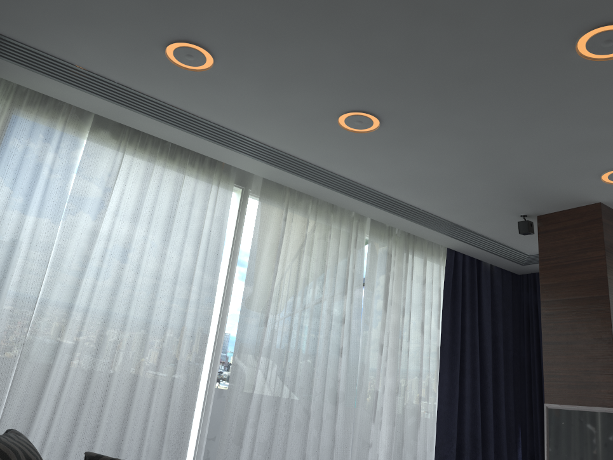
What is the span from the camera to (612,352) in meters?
3.61

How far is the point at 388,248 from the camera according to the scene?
16.1 ft

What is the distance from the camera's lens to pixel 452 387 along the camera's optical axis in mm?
5072

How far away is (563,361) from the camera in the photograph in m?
3.86

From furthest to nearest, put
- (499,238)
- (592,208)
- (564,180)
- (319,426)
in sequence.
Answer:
(499,238) > (319,426) > (592,208) > (564,180)

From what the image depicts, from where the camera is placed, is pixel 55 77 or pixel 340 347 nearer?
pixel 55 77

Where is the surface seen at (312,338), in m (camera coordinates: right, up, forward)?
(0.04, -0.81, 4.31)

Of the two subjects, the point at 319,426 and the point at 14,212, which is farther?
the point at 319,426

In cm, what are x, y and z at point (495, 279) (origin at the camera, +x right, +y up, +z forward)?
(192, -50, 573)

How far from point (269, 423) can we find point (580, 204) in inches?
105

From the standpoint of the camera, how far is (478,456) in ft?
16.6

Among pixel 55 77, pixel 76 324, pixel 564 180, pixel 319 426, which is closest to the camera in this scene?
pixel 55 77

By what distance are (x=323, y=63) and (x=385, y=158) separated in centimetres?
110

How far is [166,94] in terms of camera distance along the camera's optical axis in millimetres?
3214

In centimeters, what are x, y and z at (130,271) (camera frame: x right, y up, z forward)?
(-113, -26, 367)

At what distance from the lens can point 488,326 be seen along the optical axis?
18.0ft

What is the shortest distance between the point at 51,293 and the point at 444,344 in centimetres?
332

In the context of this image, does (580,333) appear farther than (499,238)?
No

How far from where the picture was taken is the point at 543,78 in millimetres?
2617

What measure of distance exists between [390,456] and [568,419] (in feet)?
4.63

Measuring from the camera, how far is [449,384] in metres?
5.08

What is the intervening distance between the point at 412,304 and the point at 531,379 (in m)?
1.56

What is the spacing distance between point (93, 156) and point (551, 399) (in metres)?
3.43
